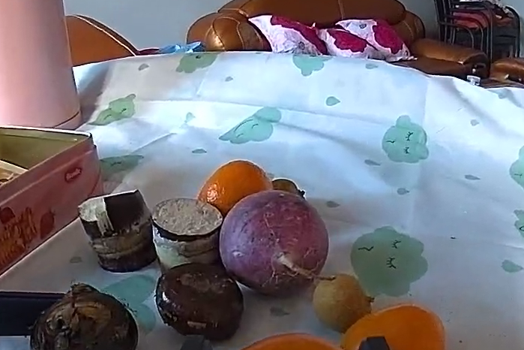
Query: With zero at the image's left edge, would a horizontal ruler reading at the small brown fruit located at (x=341, y=300) exceed one at the dark round fruit located at (x=199, y=300)?
Result: yes
Query: If the arms must not cross, with one working from the image's left and the other from its right, which object goes to the right arm, the small brown fruit located at (x=341, y=300) or the dark round fruit located at (x=199, y=300)?
Result: the small brown fruit
Query: In top-left-origin pixel coordinates, is the y of the small brown fruit located at (x=341, y=300) minus the y of the purple fruit located at (x=274, y=239) negative or positive?
Result: positive
